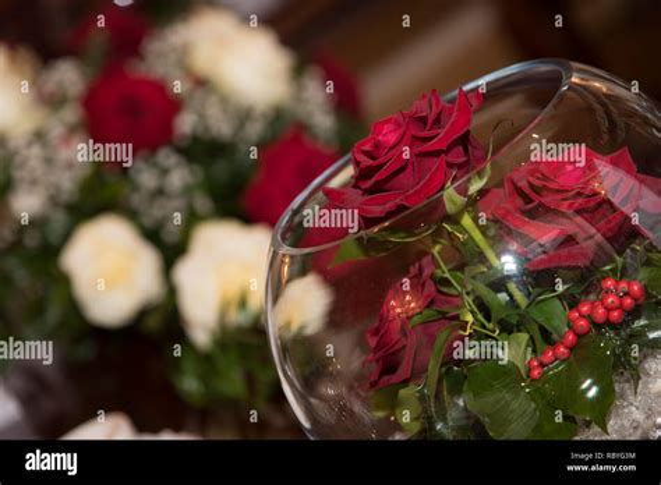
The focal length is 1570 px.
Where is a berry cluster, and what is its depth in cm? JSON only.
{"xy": [594, 312], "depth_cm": 72.6}
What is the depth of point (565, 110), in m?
0.75
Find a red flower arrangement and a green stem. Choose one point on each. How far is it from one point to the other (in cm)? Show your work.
Red flower arrangement: at (412, 156), depth: about 74.1 cm
Green stem: at (490, 255), depth: about 73.7 cm
Difference across the image: about 5.9 cm
Depth difference = 74.1 - 73.7 = 0.4 cm
Distance = sqrt(difference across the image^2 + depth difference^2) = sqrt(5.9^2 + 0.4^2) = 5.9 cm
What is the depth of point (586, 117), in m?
0.75
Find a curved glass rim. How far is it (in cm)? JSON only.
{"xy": [446, 98], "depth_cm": 82.0}
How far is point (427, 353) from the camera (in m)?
0.74
